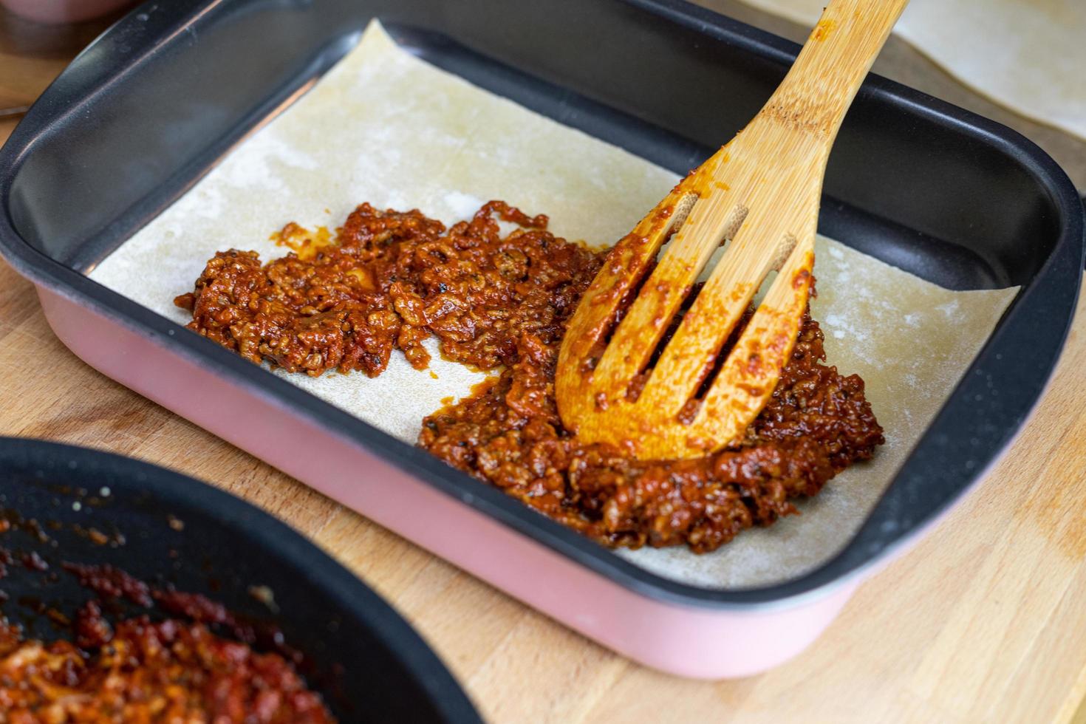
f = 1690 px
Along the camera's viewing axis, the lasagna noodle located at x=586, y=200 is 50.5 cm out.
